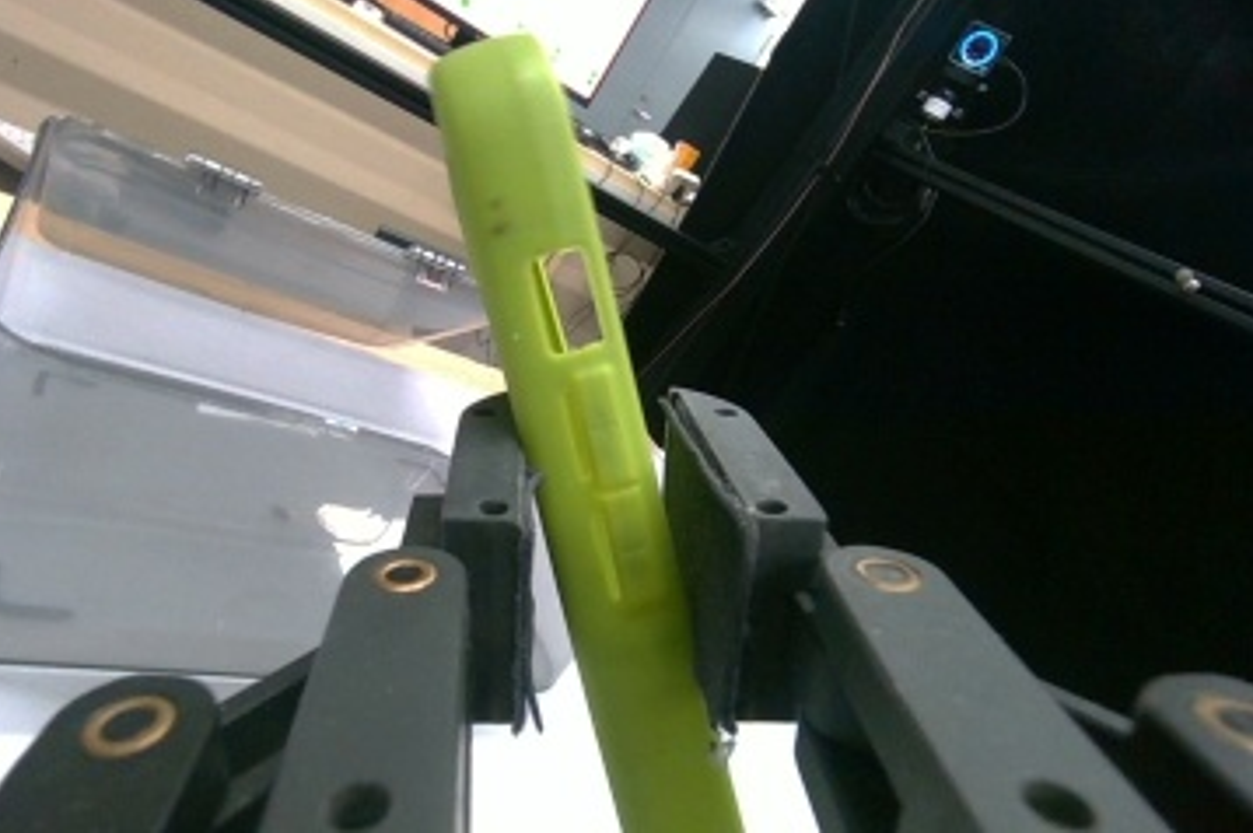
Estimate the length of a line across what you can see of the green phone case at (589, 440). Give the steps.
True size ≈ 1.4 cm
Edge pixels: (530, 455), (646, 427)
Size in the image = √((646 - 530)² + (455 - 427)²) = 119 px
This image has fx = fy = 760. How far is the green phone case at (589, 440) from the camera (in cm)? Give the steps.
Depth = focal length × true size / size in the image = 760 × 1.4 / 119 = 8.9 cm
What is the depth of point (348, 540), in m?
0.22
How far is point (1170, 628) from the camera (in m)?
0.98
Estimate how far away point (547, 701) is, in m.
0.30
